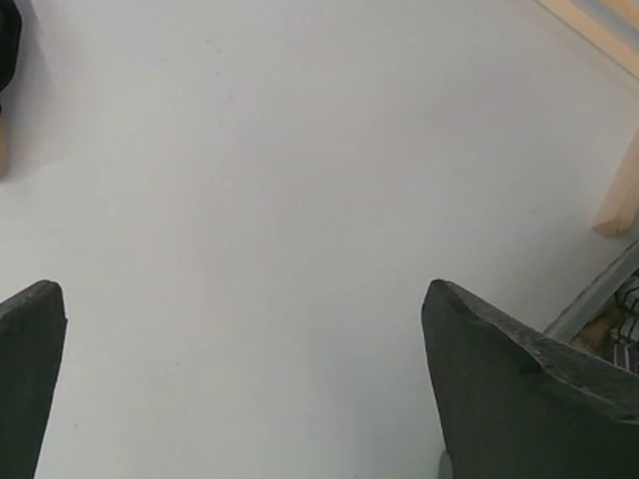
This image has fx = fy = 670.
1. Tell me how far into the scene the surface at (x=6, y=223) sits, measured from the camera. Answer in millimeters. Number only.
338
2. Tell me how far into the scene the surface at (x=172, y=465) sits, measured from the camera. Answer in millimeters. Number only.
335
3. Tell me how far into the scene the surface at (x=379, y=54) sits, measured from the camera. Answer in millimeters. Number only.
445
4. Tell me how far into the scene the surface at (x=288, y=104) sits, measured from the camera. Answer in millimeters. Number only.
412
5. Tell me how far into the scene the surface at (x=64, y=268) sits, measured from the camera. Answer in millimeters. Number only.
342
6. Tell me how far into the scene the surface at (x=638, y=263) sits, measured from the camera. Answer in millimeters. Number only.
387
